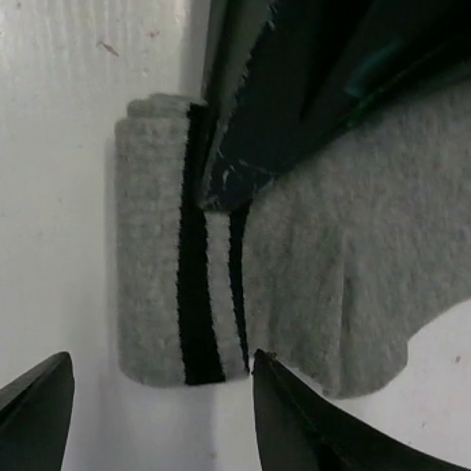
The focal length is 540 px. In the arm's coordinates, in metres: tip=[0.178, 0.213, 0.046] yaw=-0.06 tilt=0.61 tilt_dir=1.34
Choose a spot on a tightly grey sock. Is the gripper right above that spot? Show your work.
Tightly grey sock: at (464, 194)
Where the gripper would land: (155, 342)
Gap right in the picture ≈ 0.111 m
Gap up in the picture ≈ 0.044 m
Picture right, in the arm's axes = (cos(yaw), sin(yaw)) = (cos(-0.06), sin(-0.06)) = (0.998, -0.060)
Picture up, in the arm's axes = (-sin(yaw), cos(yaw)) = (0.060, 0.998)
Move = gap right × picture right + gap up × picture up = 0.111 × (0.998, -0.060) + 0.044 × (0.060, 0.998) = (0.113, 0.037) m
New position = tip + move = (0.178, 0.213) + (0.113, 0.037) = (0.291, 0.250) m
Distance to move = √(0.113² + 0.037²) = 0.119 m
Lined up (within 0.02 m)? 0.119 ≥ 0.02, so no
